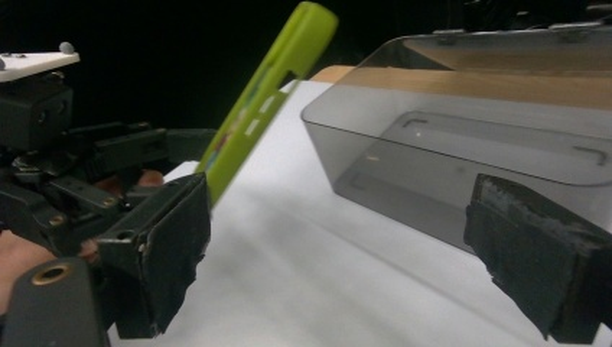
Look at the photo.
Input: Tell me the distance from the camera to the point at column 52, row 164.
1. 0.338 m
2. 0.180 m
Output: 2
Input: Tell me the distance from the camera to the point at column 586, row 126.
1. 0.293 m
2. 0.428 m
Output: 1
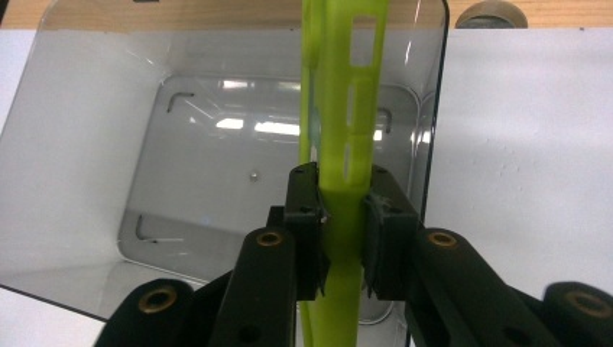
Input: Tell me the distance from the camera to the point at column 522, row 198.
1. 0.193 m
2. 0.291 m
3. 0.127 m
Output: 1
Input: Tell me the distance from the camera to the point at column 208, row 73.
1. 0.268 m
2. 0.083 m
3. 0.149 m
Output: 1
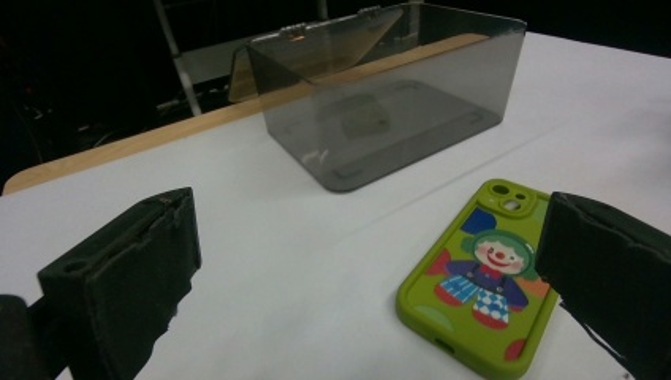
Input: Tell me the distance from the camera to the point at column 355, row 117.
1. 0.086 m
2. 0.151 m
3. 0.263 m
4. 0.049 m
Output: 3
Input: Tell me the distance from the camera to the point at column 121, row 287.
1. 0.101 m
2. 0.060 m
3. 0.172 m
Output: 2
